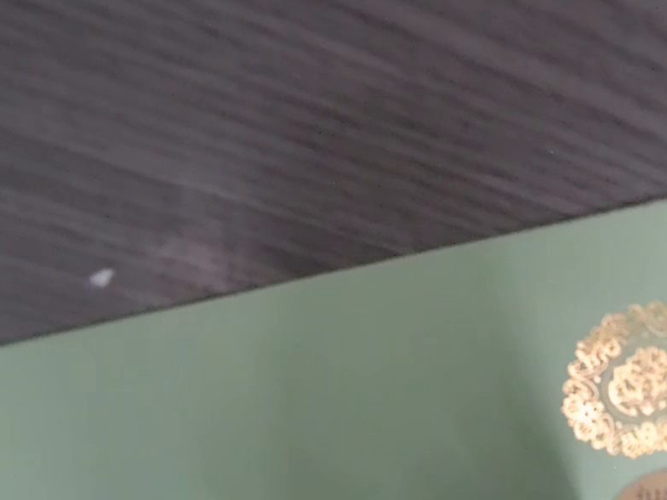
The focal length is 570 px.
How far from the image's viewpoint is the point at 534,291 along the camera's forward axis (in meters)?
0.072

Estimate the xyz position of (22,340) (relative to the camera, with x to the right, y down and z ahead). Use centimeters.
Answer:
(-3.7, 1.1, 8.0)

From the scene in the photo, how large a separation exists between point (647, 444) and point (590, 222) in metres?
0.037

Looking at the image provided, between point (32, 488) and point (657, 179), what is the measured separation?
0.092 metres

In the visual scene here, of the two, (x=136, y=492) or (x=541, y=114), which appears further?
(x=136, y=492)

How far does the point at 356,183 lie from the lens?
0.068 m

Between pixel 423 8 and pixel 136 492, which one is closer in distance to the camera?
pixel 423 8

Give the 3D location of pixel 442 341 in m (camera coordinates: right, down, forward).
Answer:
(0.015, 0.012, 0.076)

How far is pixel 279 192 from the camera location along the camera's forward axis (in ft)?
0.229

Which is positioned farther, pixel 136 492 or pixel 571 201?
pixel 136 492

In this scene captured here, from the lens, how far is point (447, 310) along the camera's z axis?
0.074m

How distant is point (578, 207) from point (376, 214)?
25 mm

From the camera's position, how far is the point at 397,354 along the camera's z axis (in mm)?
77

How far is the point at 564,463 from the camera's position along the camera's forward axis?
8.2 centimetres

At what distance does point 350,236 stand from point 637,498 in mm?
62

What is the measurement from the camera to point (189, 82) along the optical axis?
0.066 m

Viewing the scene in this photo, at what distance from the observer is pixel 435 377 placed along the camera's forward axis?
78 millimetres

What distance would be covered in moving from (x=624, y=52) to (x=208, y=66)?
0.046 metres

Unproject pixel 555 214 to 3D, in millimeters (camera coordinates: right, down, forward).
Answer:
(28, -4, 68)

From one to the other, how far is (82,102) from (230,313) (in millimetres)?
27

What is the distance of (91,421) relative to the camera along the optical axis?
0.278ft
